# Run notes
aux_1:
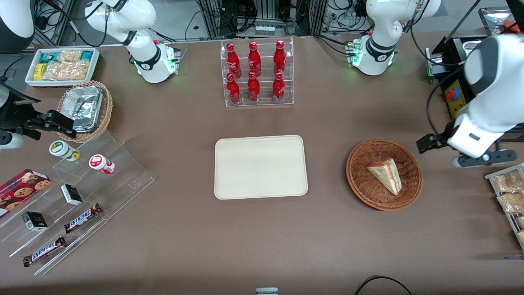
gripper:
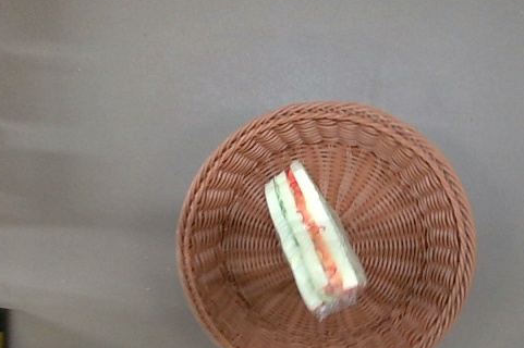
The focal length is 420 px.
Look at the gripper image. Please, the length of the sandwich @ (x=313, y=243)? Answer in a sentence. It's 14.6 centimeters long.
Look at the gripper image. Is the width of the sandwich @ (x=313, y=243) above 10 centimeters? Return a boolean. false
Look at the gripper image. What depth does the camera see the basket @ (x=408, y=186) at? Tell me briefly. 44.3 centimeters or so.
